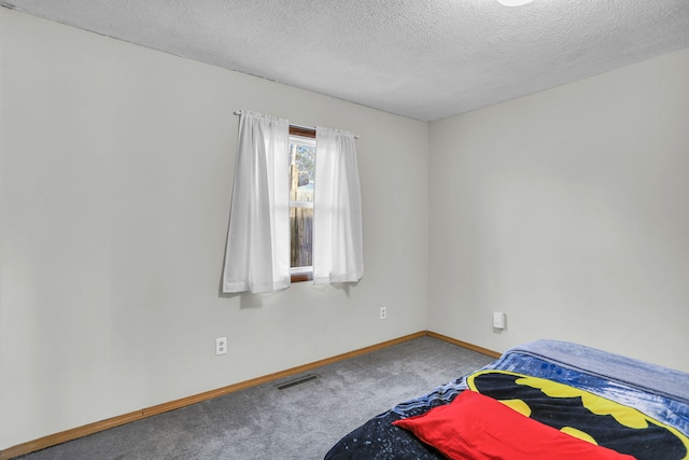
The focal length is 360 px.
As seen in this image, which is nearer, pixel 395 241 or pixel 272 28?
pixel 272 28

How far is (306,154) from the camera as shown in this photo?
3268 millimetres

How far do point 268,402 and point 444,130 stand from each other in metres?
3.15

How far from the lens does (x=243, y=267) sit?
2.70 metres

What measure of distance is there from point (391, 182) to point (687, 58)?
7.67 feet

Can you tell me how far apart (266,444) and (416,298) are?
2.35m

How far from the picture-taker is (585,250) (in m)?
2.85

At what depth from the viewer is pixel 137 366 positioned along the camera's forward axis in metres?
2.35

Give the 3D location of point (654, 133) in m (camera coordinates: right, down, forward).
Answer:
(2.15, -0.67, 2.50)

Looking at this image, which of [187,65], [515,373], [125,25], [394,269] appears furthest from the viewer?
[394,269]

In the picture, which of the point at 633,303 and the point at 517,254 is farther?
the point at 517,254

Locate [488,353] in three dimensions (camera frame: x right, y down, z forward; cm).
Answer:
(138, 119, 346)

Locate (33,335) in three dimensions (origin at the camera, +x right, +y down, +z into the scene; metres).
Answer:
(-1.76, 0.60, 2.04)

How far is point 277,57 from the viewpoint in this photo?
99.6 inches

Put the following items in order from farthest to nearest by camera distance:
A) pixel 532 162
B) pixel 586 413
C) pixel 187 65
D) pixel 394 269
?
1. pixel 394 269
2. pixel 532 162
3. pixel 187 65
4. pixel 586 413

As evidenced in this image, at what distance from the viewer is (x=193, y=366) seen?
8.43 feet

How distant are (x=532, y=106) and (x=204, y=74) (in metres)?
2.73

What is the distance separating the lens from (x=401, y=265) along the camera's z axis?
3.86 m

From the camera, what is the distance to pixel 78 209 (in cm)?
217

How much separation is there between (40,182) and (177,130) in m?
0.84

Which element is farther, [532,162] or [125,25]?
[532,162]

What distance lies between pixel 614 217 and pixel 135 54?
3559mm

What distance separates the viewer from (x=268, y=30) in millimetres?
2184
